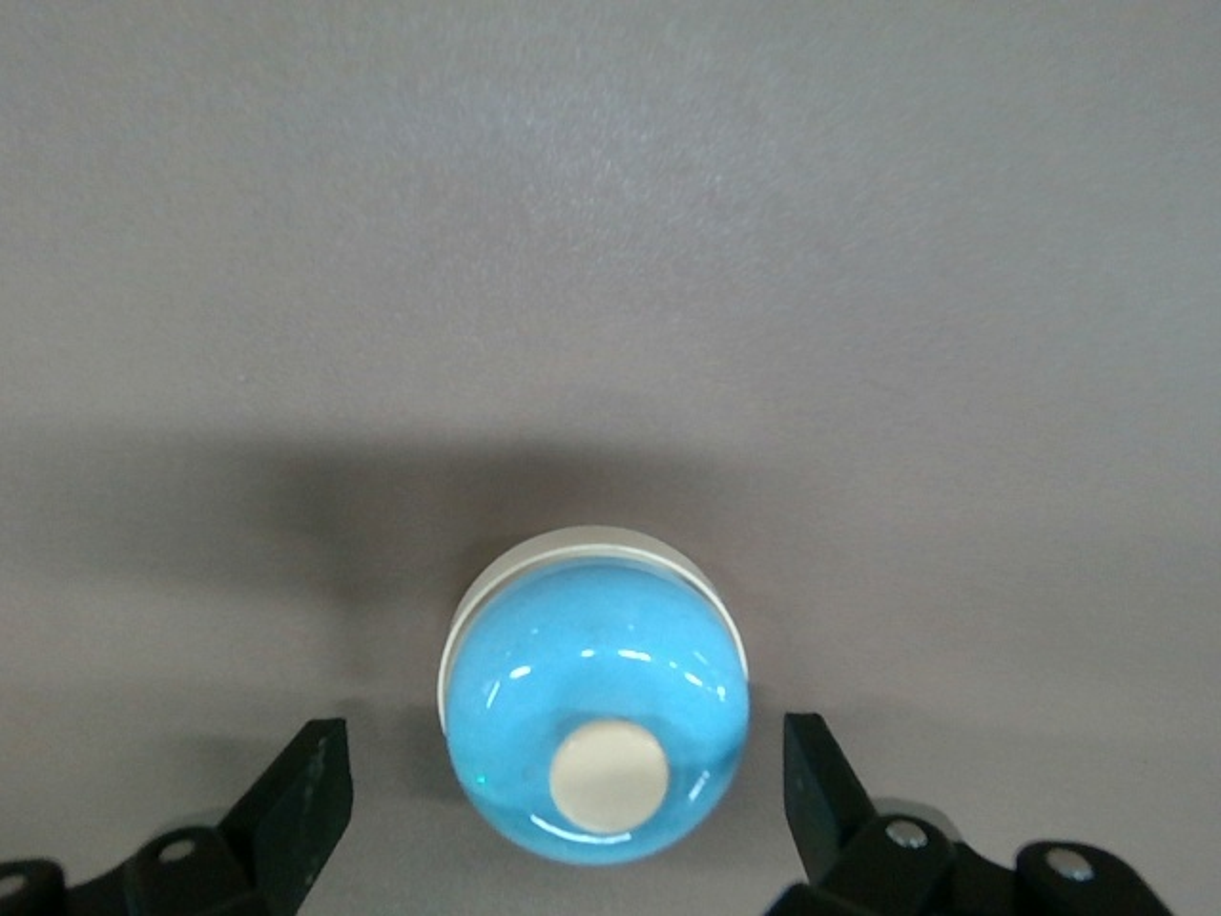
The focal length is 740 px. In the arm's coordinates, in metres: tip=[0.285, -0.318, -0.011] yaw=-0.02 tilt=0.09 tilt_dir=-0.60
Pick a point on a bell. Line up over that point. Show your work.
Bell: at (596, 722)
Going straight down, the gripper lands at: (565, 729)
Error right in the picture ≈ 0.005 m
Error up in the picture ≈ 0.024 m
Picture right, in the arm's axes = (cos(yaw), sin(yaw)) = (cos(-0.02), sin(-0.02)) = (1.000, -0.020)
Picture up, in the arm's axes = (-sin(yaw), cos(yaw)) = (0.020, 1.000)
Move = error right × picture right + error up × picture up = 0.005 × (1.000, -0.020) + 0.024 × (0.020, 1.000) = (0.005, 0.024) m
Goal = tip + move = (0.285, -0.318) + (0.005, 0.024) = (0.290, -0.294) m
Distance to move = √(0.005² + 0.024²) = 0.025 m
Lined up to begin with (within 0.02 m)? 0.025 ≥ 0.02, so no
